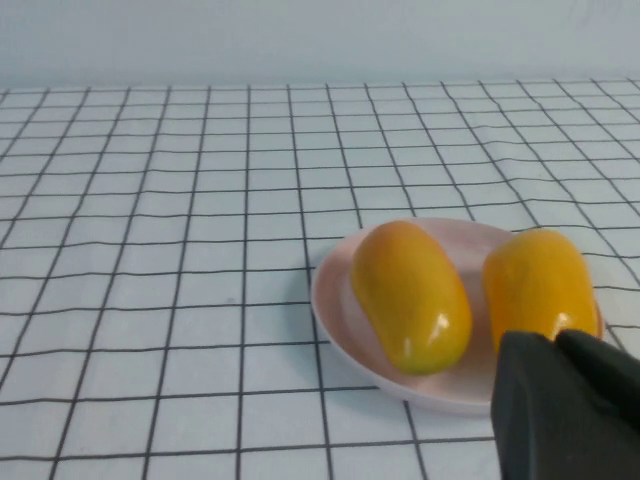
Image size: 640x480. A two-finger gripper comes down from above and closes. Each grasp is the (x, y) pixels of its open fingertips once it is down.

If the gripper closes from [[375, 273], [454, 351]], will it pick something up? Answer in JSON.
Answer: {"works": false, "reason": "too_narrow"}

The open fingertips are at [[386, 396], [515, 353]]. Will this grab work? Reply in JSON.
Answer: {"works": false, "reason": "slips"}

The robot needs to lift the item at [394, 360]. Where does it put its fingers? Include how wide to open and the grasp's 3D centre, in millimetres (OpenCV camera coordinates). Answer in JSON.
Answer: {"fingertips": [[346, 317], [469, 292]], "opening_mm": 83, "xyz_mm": [59, 36, 382]}

